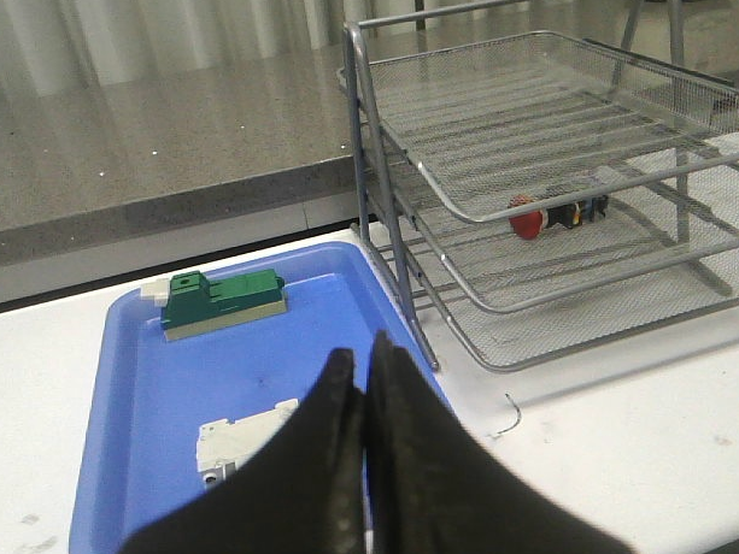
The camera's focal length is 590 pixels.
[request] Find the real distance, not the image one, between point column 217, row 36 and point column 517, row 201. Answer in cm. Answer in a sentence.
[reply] distance from point column 217, row 36 to point column 517, row 201 is roughly 97.6 cm
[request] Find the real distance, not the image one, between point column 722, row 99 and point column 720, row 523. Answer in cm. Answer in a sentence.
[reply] distance from point column 722, row 99 to point column 720, row 523 is roughly 30.6 cm
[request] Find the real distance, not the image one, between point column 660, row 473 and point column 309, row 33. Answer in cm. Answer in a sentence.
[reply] distance from point column 660, row 473 to point column 309, row 33 is roughly 109.5 cm
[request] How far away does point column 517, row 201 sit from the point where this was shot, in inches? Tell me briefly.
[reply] The depth of point column 517, row 201 is 16.3 in.
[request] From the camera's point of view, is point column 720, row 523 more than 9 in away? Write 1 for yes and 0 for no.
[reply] 1
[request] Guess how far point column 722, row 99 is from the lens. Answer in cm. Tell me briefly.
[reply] The depth of point column 722, row 99 is 45.4 cm.
